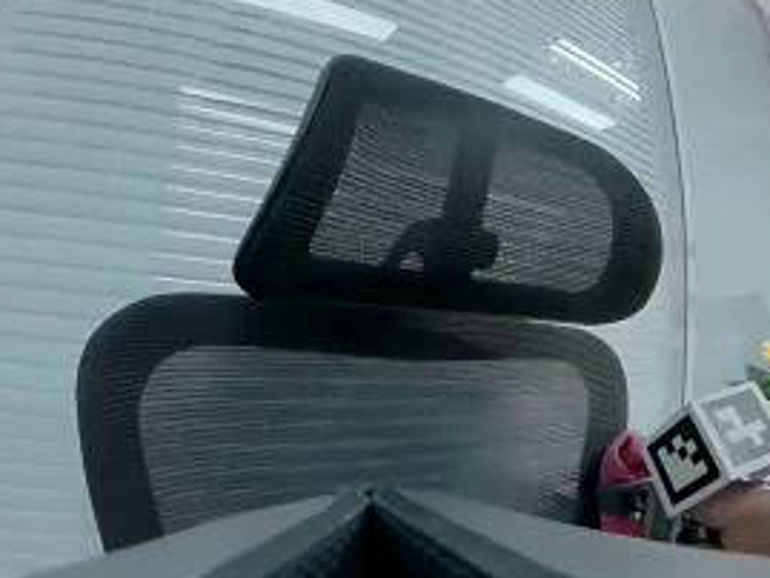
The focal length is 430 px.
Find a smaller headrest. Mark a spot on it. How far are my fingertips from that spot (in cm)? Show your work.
Where the fingertips would meet: pixel (387, 462), depth ≈ 11.0 cm
Smaller headrest: pixel (416, 196), depth ≈ 28.3 cm
Forward = object depth − fingertip depth = 28.3 − 11.0 = 17.3 cm
Right of the fingertips ≈ 3.1 cm
Down from the fingertips ≈ -9.9 cm
Distance = √(forward² + right² + down²) = √(17.3² + 3.1² + (-9.9)²) = 20.2 cm
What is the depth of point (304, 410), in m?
0.321
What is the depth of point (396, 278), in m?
0.299
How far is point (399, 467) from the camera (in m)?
0.344
